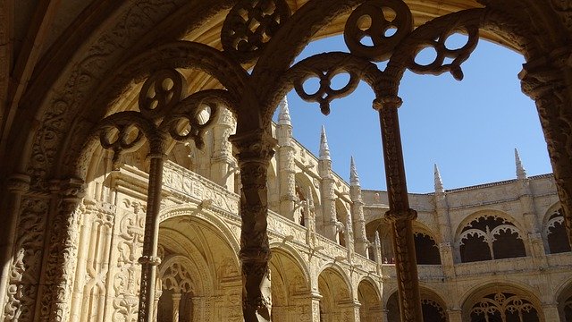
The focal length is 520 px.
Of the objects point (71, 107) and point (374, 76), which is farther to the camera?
point (71, 107)

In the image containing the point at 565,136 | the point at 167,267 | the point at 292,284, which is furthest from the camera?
the point at 292,284

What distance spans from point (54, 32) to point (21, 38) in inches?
11.4

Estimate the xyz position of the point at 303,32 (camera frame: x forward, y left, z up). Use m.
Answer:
(4.17, -0.14, 1.03)

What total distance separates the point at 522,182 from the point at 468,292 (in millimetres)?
5490

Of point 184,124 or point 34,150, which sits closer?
point 34,150

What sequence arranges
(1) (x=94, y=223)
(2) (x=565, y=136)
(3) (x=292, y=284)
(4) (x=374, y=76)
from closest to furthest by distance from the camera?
1. (2) (x=565, y=136)
2. (4) (x=374, y=76)
3. (1) (x=94, y=223)
4. (3) (x=292, y=284)

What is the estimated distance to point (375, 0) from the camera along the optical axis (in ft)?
13.1

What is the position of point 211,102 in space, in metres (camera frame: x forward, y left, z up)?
(4.36, 0.63, 0.49)

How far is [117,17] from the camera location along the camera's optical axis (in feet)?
15.3

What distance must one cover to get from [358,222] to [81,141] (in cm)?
1853

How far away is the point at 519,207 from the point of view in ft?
74.3

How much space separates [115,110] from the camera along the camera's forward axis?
16.7 ft

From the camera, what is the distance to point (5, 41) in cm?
432

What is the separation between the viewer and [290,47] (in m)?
4.15

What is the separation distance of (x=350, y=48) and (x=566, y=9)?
148cm

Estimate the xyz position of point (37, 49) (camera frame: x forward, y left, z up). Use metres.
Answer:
(4.52, 2.17, 0.97)

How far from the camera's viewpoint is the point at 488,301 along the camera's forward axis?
2156cm

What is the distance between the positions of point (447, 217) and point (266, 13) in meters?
21.1

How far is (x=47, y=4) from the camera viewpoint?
4.35 m

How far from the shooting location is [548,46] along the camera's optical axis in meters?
3.29

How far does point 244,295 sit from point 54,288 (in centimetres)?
178

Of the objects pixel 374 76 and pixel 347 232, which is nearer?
pixel 374 76
